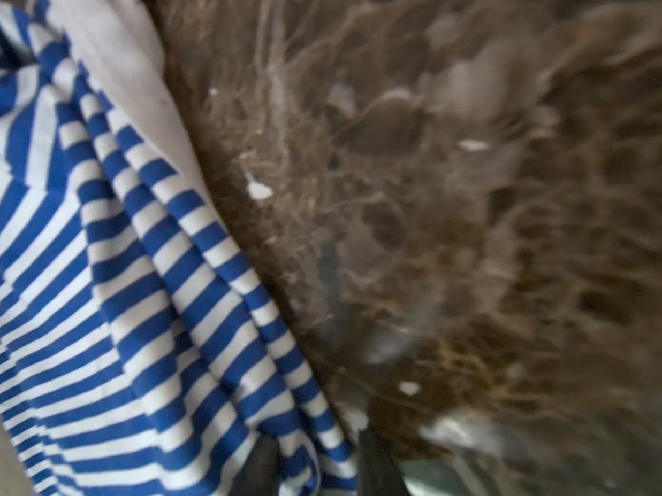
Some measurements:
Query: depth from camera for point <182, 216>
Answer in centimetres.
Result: 8.5 cm
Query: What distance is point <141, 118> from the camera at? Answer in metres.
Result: 0.081 m
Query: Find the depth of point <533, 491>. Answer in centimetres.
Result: 7.7 cm
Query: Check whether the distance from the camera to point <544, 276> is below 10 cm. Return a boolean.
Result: True
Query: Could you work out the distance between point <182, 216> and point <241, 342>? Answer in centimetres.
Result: 3.2 cm
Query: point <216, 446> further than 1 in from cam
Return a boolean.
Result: True
